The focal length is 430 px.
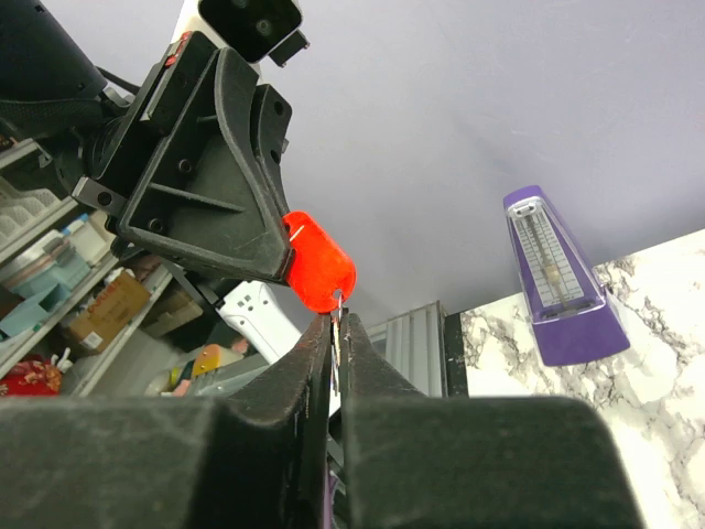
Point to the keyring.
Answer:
(320, 265)

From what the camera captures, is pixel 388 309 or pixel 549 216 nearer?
pixel 549 216

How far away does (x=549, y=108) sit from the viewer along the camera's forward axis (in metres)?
0.505

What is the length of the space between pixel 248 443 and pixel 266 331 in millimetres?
451

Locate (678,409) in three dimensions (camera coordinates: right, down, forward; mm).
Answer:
(300, 132, 397)

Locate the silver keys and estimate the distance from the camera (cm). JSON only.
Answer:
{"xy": [335, 344], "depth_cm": 11.3}

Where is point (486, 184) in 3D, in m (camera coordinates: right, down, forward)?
(0.173, -0.109, 0.571)

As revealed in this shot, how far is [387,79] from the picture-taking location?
0.508 m

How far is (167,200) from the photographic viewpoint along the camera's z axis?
0.611ft

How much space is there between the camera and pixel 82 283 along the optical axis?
6.588 ft

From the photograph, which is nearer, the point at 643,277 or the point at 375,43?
the point at 375,43

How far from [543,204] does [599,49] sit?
7.73 inches

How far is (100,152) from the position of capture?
0.225 metres

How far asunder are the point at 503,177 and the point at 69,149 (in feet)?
1.577

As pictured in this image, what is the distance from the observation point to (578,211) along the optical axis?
0.577 metres

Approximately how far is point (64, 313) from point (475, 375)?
6.433ft

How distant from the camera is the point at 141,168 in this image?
19.9 centimetres

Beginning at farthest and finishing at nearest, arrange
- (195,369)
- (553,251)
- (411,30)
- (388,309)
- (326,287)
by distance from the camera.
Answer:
1. (195,369)
2. (388,309)
3. (411,30)
4. (553,251)
5. (326,287)

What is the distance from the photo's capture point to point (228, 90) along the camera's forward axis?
194 millimetres
